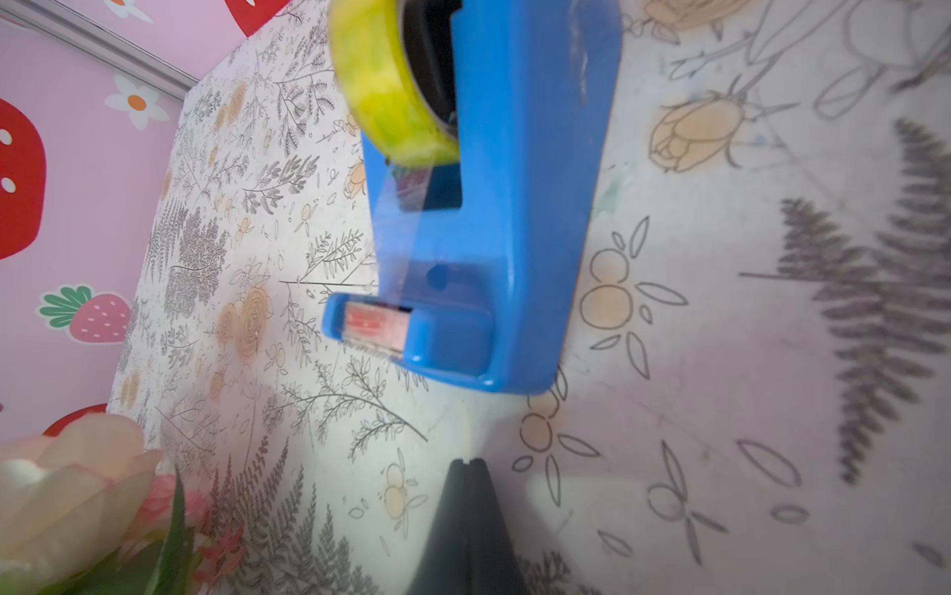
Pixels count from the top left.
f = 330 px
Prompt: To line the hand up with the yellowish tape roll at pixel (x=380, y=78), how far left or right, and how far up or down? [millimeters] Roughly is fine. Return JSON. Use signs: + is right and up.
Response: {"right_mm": -18, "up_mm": 94}

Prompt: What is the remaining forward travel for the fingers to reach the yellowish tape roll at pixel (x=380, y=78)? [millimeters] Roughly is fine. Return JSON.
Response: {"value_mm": 12}

